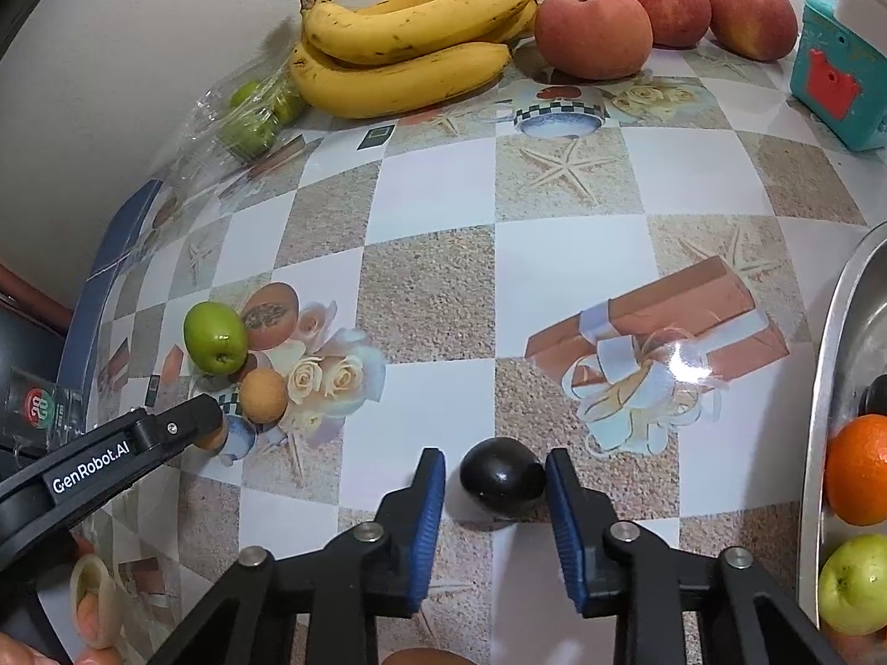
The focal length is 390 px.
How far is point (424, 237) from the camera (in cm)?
17.1
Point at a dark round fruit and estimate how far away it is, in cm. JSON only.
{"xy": [501, 475], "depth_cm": 11.3}
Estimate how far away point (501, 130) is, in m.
0.18
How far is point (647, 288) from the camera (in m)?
0.14
